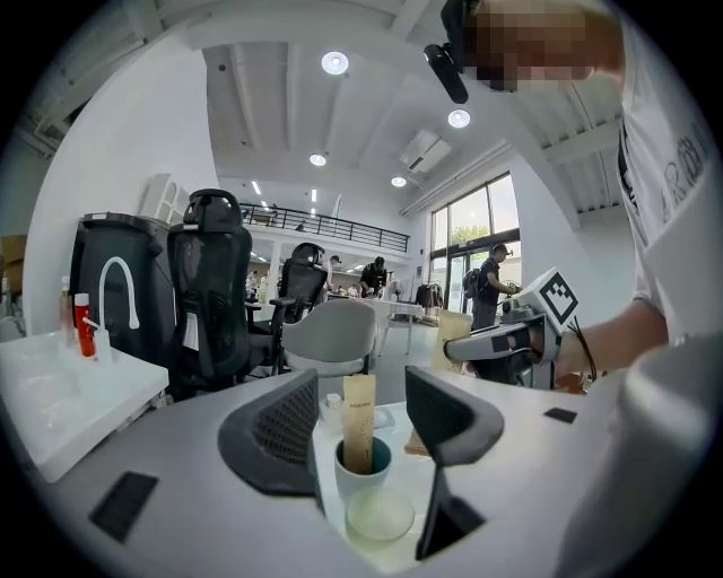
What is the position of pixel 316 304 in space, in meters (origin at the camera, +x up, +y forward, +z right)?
(-0.144, 1.496, -0.407)

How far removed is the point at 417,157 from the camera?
4.176 metres

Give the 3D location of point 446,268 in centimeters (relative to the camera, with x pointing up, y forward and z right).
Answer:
(64.0, 508.5, 268.4)

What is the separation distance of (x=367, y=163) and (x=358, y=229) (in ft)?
7.727

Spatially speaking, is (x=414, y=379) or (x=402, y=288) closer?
(x=414, y=379)

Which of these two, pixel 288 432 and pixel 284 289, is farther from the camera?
pixel 284 289

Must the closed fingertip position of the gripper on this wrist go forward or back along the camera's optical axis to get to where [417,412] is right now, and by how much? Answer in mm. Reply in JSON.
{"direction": "back", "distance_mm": 34}

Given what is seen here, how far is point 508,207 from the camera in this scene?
319.1 cm

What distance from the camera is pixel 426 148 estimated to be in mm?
3801

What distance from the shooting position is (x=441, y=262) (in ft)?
17.690

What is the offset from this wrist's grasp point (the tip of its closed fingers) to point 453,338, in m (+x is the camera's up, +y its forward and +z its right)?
(-0.016, 0.104, 0.118)

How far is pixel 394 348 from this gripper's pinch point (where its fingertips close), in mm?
2835

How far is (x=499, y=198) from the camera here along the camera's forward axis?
11.197ft

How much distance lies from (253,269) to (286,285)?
5611 millimetres

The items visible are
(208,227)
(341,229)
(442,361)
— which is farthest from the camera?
(341,229)

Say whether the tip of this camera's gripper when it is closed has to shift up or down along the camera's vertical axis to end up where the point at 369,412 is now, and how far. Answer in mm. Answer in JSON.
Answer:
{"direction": "down", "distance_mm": 130}

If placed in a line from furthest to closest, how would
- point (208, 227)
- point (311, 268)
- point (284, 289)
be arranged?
point (311, 268) > point (284, 289) > point (208, 227)

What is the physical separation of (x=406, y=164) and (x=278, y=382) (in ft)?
21.188

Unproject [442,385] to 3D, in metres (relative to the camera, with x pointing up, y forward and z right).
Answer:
(-0.042, 0.064, 0.034)

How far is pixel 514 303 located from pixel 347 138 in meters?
6.093

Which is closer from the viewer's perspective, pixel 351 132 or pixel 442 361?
pixel 442 361

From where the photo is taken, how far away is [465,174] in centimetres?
382.9

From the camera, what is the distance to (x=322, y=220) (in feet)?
18.973

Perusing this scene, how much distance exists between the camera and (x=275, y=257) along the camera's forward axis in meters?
5.068

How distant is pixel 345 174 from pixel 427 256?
4126mm

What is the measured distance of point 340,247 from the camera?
5819 mm

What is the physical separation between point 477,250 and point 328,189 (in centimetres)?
510.8
